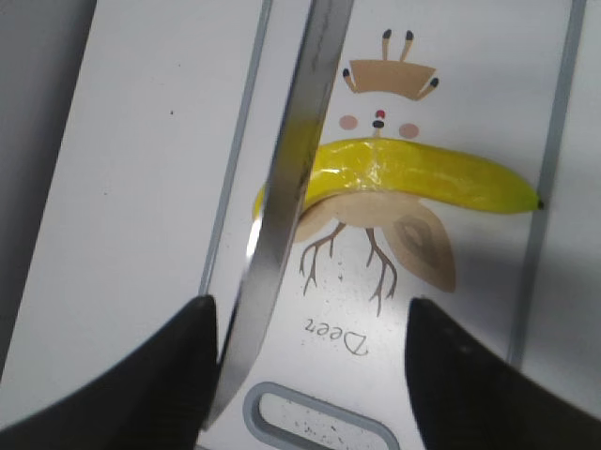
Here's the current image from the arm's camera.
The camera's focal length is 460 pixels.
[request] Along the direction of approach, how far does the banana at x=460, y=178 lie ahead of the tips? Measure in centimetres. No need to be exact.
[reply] 17 centimetres along the approach axis.
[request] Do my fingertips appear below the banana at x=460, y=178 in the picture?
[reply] Yes.
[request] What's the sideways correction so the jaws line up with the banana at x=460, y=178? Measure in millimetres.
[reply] For the banana at x=460, y=178: 91 millimetres right.
